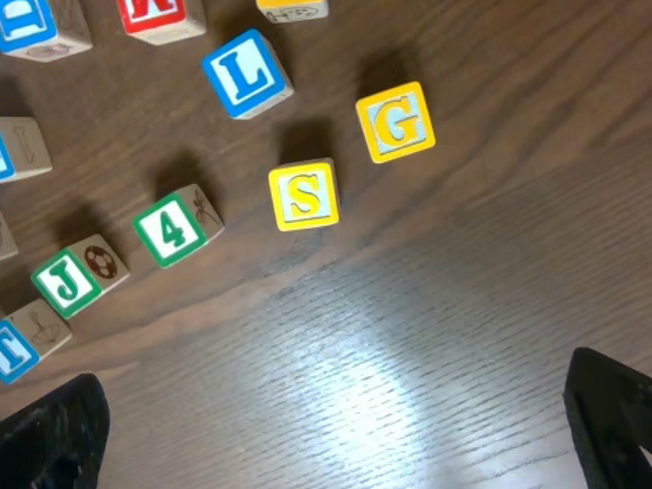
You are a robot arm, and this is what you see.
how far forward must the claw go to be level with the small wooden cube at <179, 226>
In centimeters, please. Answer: 13.3 cm from the fingertips.
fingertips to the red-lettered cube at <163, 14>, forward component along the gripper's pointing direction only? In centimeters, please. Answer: Still 15.1 cm.
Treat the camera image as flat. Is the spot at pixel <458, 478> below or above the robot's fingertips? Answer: The spot at pixel <458, 478> appears below the robot's fingertips in the camera image.
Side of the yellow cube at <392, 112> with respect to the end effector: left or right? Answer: That's right.
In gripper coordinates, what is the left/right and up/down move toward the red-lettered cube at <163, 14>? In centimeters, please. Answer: You'd move 7.1 cm left and 7.8 cm up.
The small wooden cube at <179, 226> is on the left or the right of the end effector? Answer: Looks like left.
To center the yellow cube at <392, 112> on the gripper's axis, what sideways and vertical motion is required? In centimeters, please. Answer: Go 3.1 cm right and 3.7 cm up.
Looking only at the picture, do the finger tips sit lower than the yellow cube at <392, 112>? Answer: Yes.
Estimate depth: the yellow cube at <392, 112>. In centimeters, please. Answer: Looks like 20.3 cm.
